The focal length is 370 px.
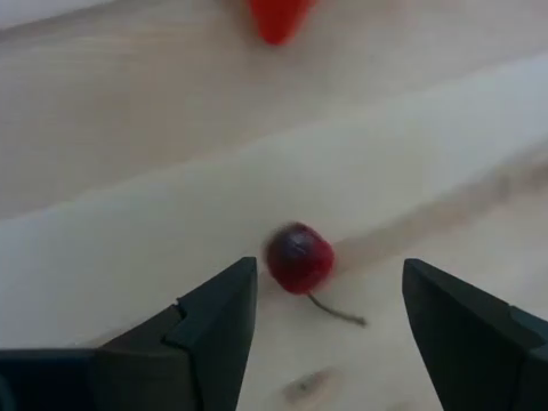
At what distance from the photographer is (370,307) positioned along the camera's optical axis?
142mm

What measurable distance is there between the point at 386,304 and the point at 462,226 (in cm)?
4.6

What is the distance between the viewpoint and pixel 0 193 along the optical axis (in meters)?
0.11

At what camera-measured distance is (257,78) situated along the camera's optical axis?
0.13m

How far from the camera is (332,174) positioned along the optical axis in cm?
13.4

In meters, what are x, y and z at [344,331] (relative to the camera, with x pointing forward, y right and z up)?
(0.141, 0.027, -0.049)

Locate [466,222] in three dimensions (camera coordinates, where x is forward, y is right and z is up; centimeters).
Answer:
(14.8, 8.0, -0.7)

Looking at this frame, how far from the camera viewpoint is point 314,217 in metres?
0.13

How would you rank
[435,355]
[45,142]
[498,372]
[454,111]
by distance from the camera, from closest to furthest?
[498,372] → [435,355] → [45,142] → [454,111]

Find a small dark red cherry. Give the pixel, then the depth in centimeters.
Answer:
(300, 259), 11.5 centimeters

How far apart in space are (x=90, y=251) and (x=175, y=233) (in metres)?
0.03

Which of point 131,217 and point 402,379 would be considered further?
point 402,379

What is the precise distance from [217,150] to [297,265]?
0.05 metres

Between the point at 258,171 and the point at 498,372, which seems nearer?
the point at 498,372

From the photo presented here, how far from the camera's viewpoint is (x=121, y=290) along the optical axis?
0.12 m

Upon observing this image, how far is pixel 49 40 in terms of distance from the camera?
0.11 m

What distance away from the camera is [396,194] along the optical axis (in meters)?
0.14

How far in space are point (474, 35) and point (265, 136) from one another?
0.09 meters
